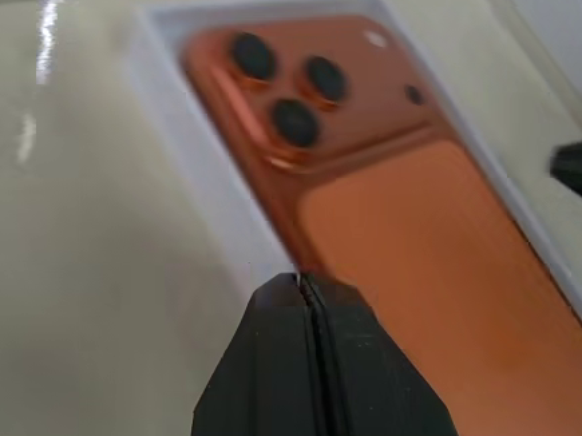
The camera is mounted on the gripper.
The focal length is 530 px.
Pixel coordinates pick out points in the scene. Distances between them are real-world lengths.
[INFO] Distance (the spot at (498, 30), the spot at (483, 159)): 127 mm
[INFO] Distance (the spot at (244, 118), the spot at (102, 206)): 39 mm
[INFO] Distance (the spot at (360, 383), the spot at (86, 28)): 118 mm
